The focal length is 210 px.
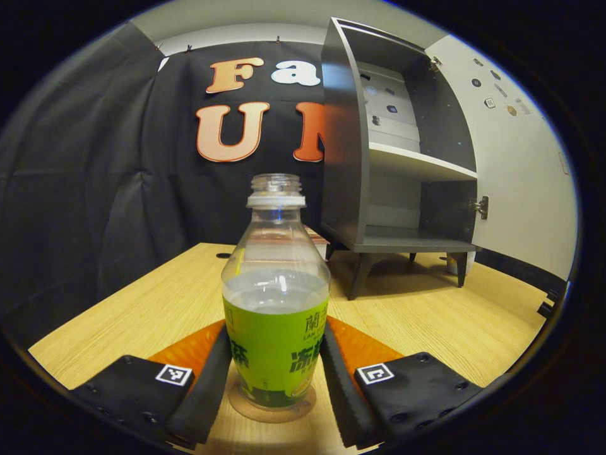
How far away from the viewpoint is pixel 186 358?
0.073 m

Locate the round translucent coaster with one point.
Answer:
[272, 408]

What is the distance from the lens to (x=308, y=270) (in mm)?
106

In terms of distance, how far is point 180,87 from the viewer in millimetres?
600

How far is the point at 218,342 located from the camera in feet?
0.321

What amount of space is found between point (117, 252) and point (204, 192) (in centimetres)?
46.0

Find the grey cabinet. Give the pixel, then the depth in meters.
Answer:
(345, 158), 0.431 meters

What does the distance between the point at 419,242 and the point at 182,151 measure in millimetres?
917

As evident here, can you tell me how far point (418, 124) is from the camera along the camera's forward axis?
59.1 centimetres

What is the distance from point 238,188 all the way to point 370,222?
51.4 cm

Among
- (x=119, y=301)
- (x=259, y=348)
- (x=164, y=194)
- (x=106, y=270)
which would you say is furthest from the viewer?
(x=164, y=194)

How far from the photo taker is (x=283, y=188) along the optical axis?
11.1cm

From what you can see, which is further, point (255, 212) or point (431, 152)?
point (431, 152)

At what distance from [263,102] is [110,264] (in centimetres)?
95.1

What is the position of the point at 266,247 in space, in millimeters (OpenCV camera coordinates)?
(-19, 12, 105)

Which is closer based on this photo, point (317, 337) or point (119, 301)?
point (317, 337)

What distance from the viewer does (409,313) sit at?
1.125ft

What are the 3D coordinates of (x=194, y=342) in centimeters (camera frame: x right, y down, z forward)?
(-6.4, 8.2, 9.1)

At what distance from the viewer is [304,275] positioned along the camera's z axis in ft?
0.338
